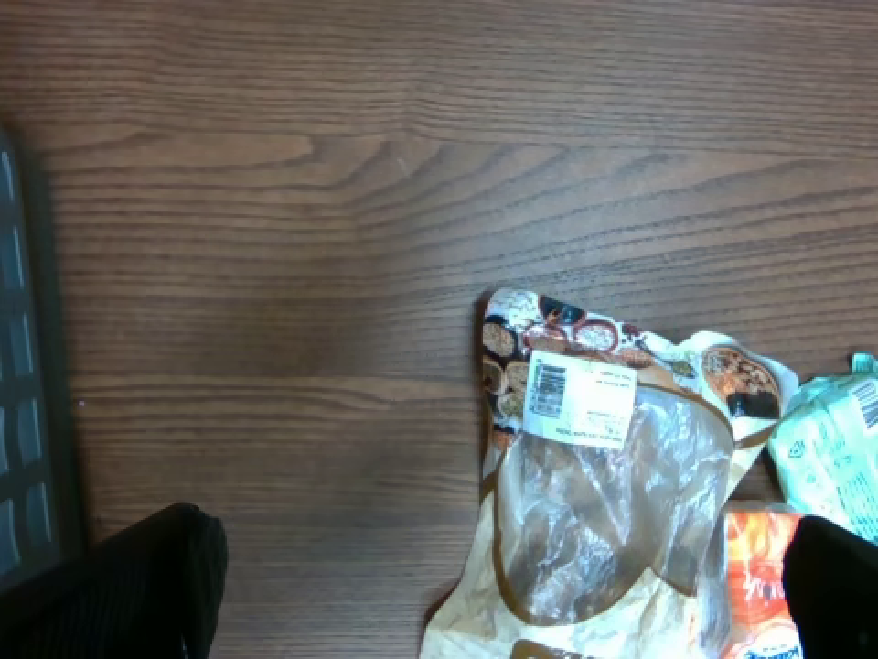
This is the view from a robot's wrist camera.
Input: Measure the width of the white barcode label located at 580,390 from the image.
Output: about 0.048 m
